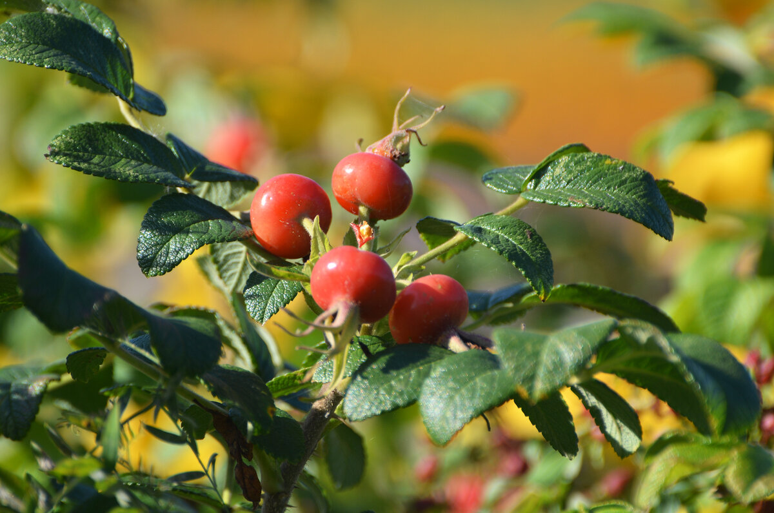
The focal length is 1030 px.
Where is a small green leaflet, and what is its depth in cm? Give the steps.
Position in the image: (117, 154)
Edge pixels: (51, 140), (183, 171)
Span in pixels = √((183 − 51)² + (171 − 140)²) = 136 px
Real span ≈ 3.5 cm
Distance from the camera = focal length × real span / span in pixels = 1030 × 3.5 / 136 = 26.5 cm
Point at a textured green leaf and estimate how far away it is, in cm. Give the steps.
Position in the image: (604, 303)
Edge pixels: (525, 297), (673, 321)
Span in pixels = √((673 − 525)² + (321 − 297)²) = 150 px
Real span ≈ 4.1 cm
Distance from the camera = focal length × real span / span in pixels = 1030 × 4.1 / 150 = 28.2 cm
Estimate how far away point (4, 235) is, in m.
0.227
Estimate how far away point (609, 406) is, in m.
0.272
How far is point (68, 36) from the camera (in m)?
0.271
